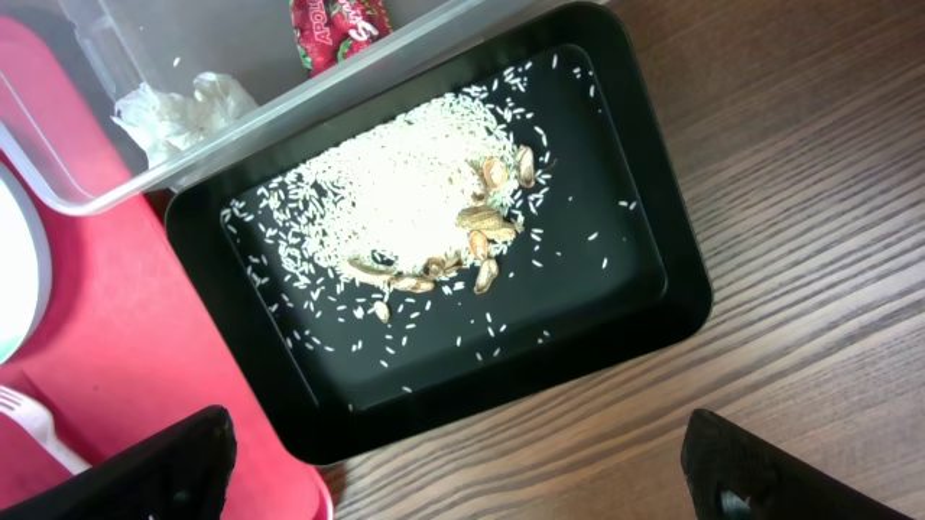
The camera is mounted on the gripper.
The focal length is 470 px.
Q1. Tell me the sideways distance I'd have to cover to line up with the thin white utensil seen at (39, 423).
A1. That's 12.1 in to the left.

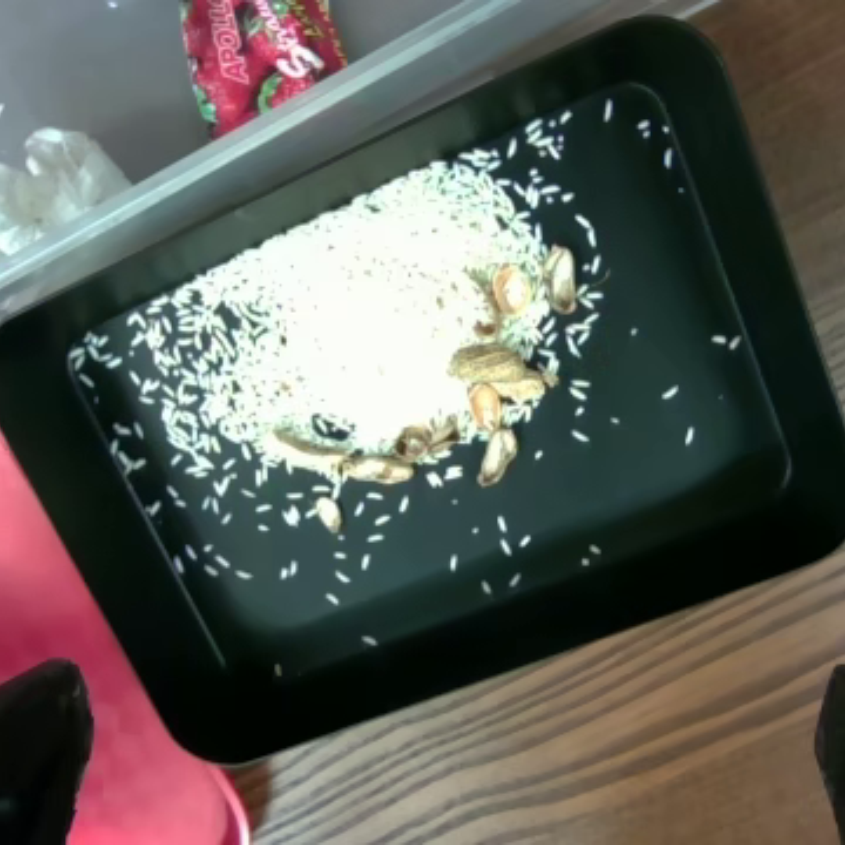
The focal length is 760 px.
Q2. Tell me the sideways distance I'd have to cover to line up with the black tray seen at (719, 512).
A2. That's 4.0 in to the right.

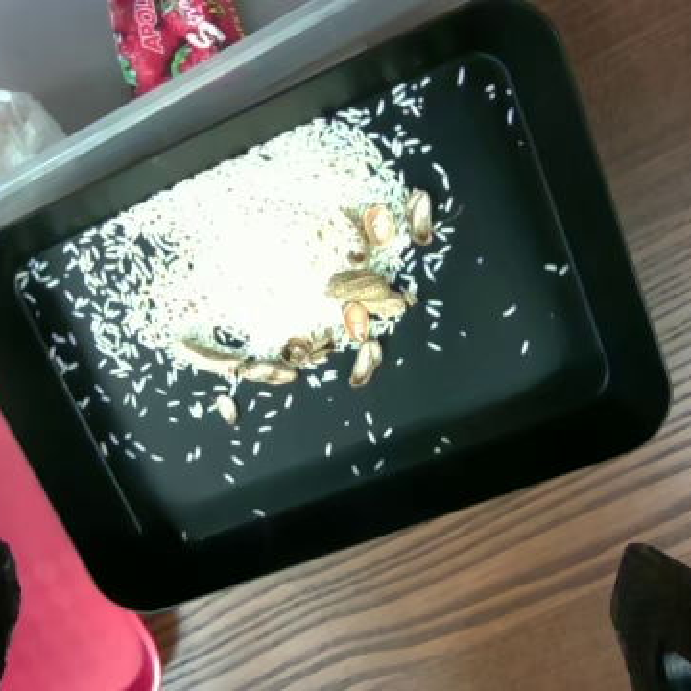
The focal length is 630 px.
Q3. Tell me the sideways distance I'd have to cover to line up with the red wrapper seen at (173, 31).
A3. That's 2.4 in to the left.

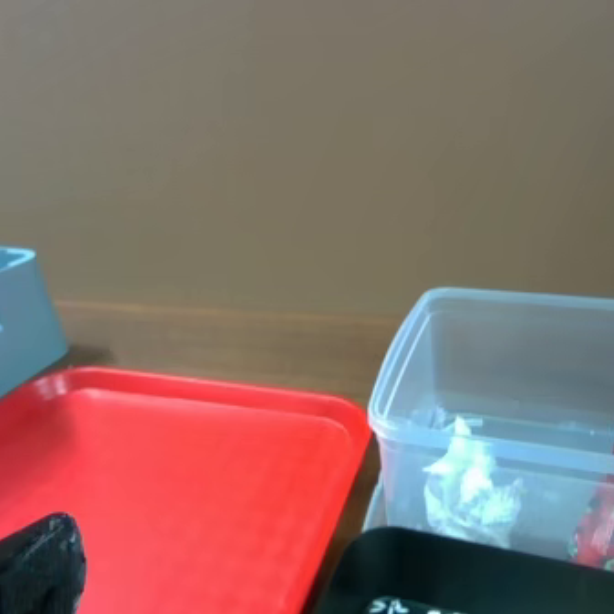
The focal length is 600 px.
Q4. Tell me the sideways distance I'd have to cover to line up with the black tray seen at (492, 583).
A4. That's 2.4 in to the right.

